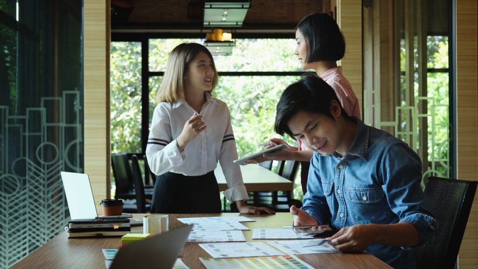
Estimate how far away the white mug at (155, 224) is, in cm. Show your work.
Edge pixels: (142, 224), (168, 224)
Physical size across the view: about 8.1 cm
Apparent size = 168 - 142 = 26 px
Focal length: about 480 px
Distance = focal length * physical size / apparent size = 480 * 8.1 / 26 = 149.5 cm
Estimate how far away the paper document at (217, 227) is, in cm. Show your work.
Edge pixels: (192, 227), (246, 226)
Physical size across the view: about 19.1 cm
Apparent size = sqrt((246 - 192)^2 + (227 - 226)^2) = 54 px
Distance = focal length * physical size / apparent size = 480 * 19.1 / 54 = 169.8 cm
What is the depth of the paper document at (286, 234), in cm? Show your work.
Edge pixels: (252, 235), (312, 235)
Physical size across the view: about 19.8 cm
Apparent size = 312 - 252 = 60 px
Distance = focal length * physical size / apparent size = 480 * 19.8 / 60 = 158.4 cm
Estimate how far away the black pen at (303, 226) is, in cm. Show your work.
Edge pixels: (283, 227), (328, 226)
Physical size across the view: about 14.4 cm
Apparent size = sqrt((328 - 283)^2 + (227 - 226)^2) = 45 px
Distance = focal length * physical size / apparent size = 480 * 14.4 / 45 = 153.6 cm
